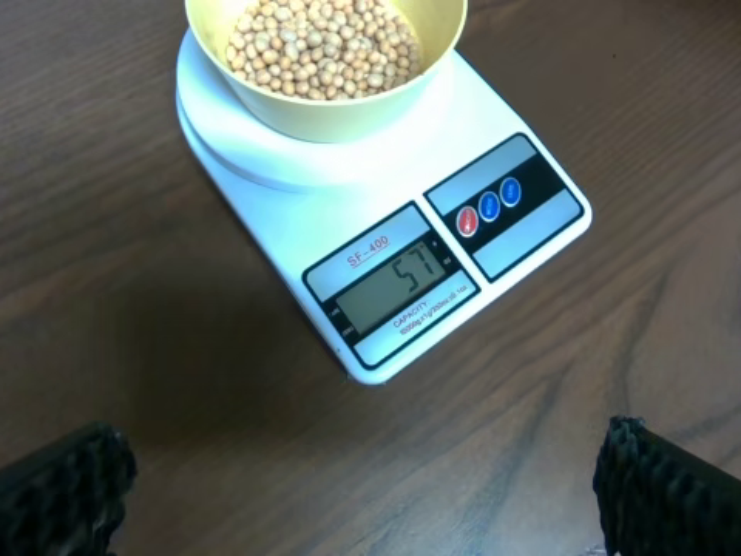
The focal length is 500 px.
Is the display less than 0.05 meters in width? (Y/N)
Y.

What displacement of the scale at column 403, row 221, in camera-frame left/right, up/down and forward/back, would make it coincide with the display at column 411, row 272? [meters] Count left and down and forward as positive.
-0.003, +0.025, -0.006

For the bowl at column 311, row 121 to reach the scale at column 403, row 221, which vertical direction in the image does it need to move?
down

